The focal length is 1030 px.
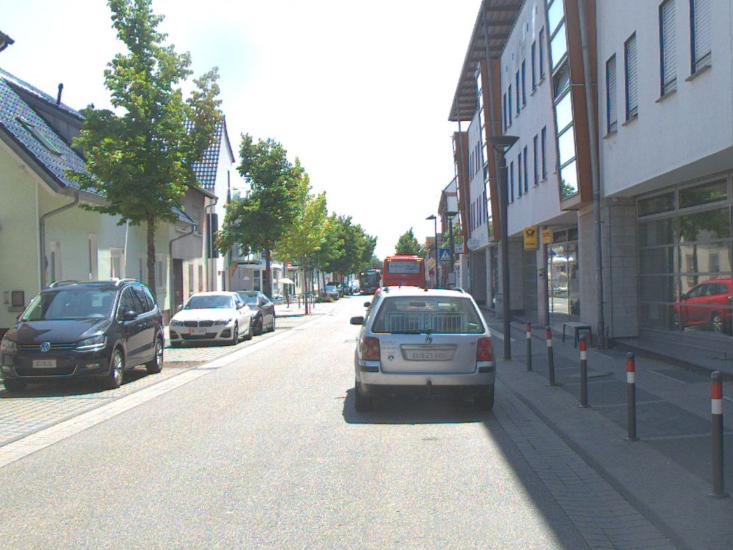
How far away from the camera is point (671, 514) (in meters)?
6.75

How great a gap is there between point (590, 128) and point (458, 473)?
573 inches

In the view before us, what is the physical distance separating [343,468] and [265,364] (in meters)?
12.1

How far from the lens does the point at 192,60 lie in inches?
879

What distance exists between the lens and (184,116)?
21625 millimetres

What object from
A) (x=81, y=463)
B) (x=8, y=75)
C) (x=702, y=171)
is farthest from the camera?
(x=8, y=75)

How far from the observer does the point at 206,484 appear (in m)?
8.13

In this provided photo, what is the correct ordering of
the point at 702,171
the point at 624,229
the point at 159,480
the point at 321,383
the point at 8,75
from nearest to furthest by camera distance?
the point at 159,480, the point at 321,383, the point at 702,171, the point at 624,229, the point at 8,75

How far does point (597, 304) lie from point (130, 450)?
1464 cm

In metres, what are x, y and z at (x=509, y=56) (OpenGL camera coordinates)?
(5.38, 7.83, -38.47)

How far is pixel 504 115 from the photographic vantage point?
40962 millimetres

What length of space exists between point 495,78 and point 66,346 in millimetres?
28373

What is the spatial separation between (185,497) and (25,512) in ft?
3.68

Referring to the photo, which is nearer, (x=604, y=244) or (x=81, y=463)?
(x=81, y=463)

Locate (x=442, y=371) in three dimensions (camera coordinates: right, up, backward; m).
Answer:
(0.87, -1.04, -11.67)

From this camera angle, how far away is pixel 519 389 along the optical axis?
1486 centimetres

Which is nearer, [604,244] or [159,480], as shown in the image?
[159,480]

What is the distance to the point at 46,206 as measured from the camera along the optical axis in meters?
27.5

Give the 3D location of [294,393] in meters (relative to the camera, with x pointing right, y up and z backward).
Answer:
(-1.02, -1.61, -14.71)

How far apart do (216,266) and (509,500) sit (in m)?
50.1

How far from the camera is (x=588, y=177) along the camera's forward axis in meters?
21.5

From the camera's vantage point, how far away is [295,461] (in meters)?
9.00

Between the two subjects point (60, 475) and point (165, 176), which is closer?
point (60, 475)
